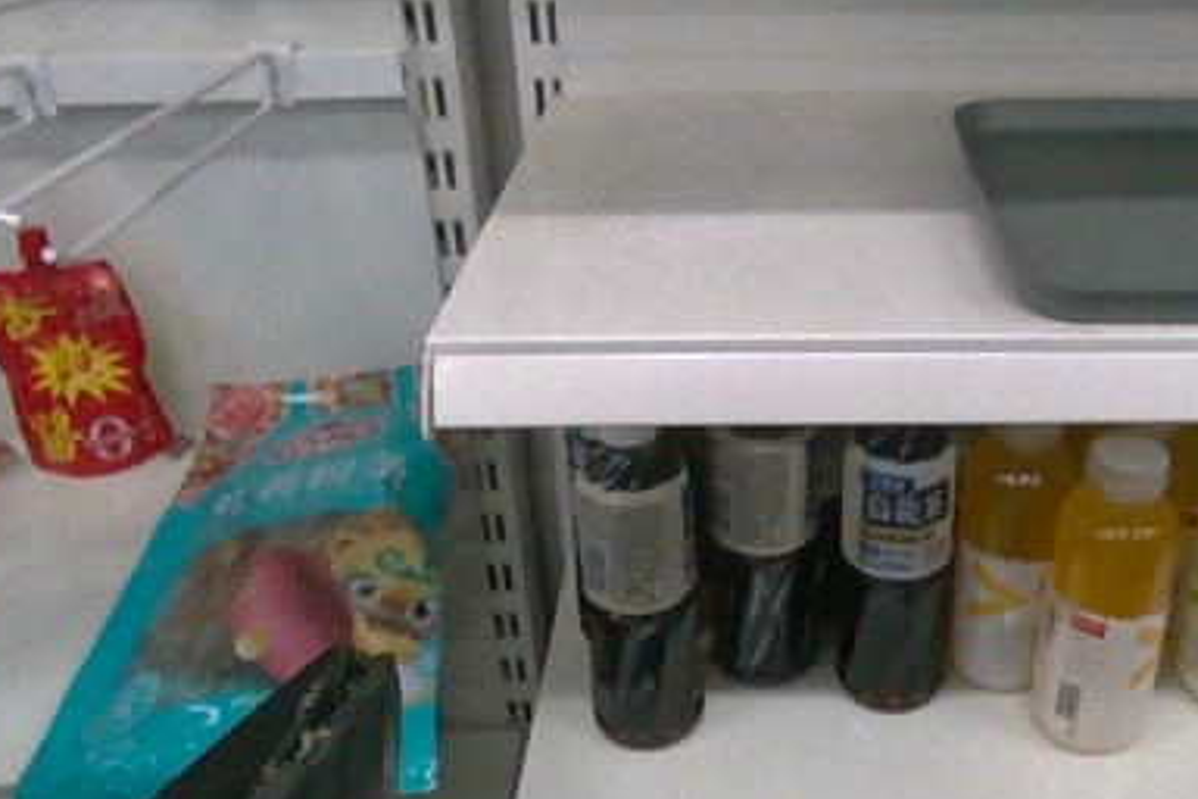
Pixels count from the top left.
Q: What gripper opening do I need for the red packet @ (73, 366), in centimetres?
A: approx. 9.7 centimetres
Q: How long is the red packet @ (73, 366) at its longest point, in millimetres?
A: approx. 177 millimetres
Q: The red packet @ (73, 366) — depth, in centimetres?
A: approx. 84.5 centimetres
